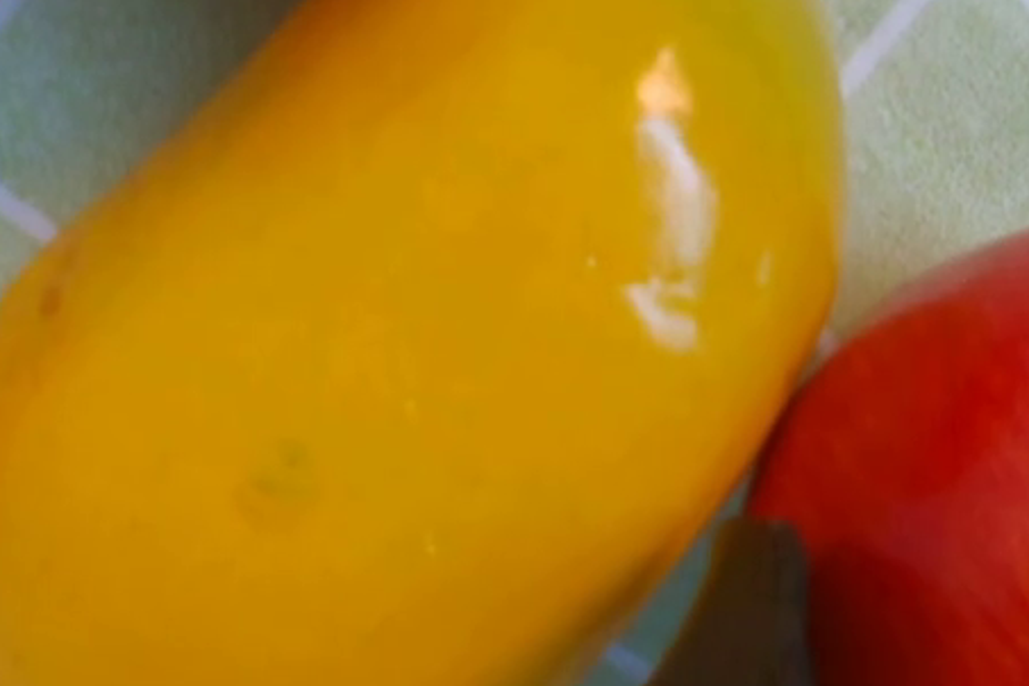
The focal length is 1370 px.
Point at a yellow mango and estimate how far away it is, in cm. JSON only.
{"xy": [396, 364], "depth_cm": 10.8}
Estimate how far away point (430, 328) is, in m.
0.108
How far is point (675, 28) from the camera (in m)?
0.114
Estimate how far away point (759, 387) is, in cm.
12.1
